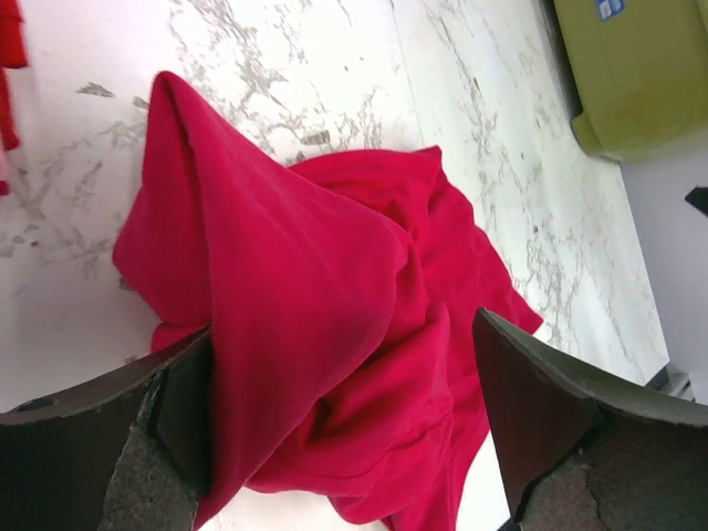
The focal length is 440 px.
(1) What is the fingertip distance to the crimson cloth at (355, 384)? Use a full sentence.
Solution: From the fingertips, the distance to the crimson cloth at (355, 384) comes to 4.9 centimetres.
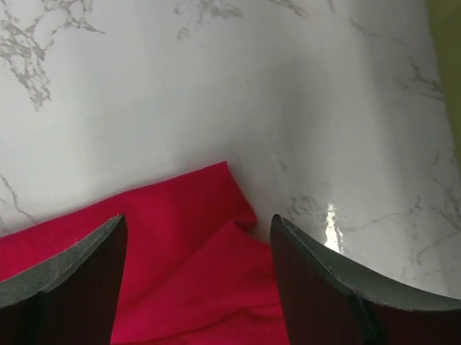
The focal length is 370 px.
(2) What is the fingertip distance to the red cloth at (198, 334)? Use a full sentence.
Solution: From the fingertips, the distance to the red cloth at (198, 334) comes to 7.5 centimetres.
